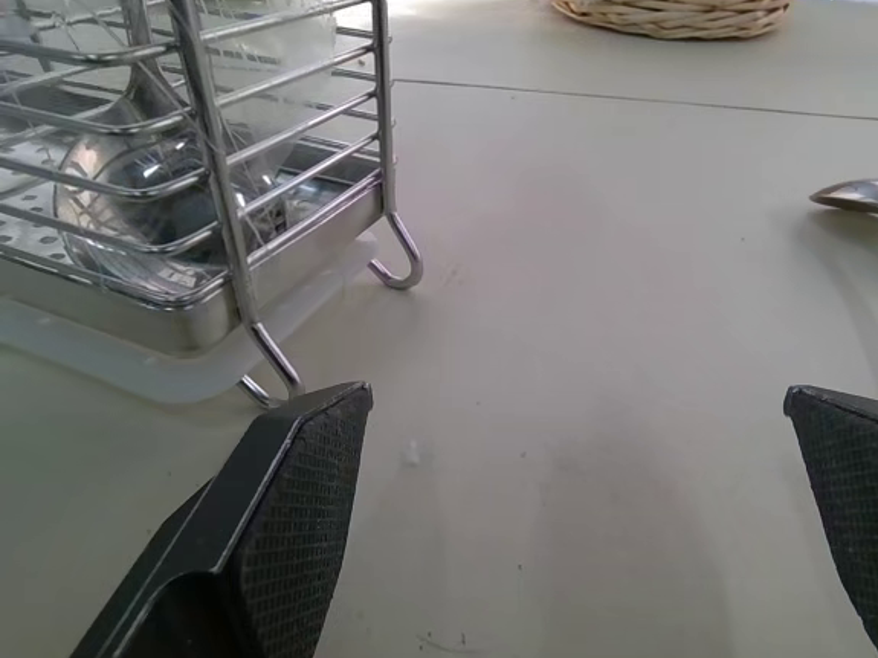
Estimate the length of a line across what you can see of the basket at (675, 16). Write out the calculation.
True size: about 15.6 cm
Opposite edges: (568, 16), (784, 16)
Size in the image = 784 - 568 = 216 px
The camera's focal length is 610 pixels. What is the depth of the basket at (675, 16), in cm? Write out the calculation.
Depth = focal length * true size / size in the image = 610 * 15.6 / 216 = 44.1 cm
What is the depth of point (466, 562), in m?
0.110
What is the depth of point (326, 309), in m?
0.166
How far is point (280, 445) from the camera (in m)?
0.072
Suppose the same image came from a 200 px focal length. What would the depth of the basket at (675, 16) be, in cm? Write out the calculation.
Depth = focal length * true size / size in the image = 200 * 15.6 / 216 = 14.4 cm
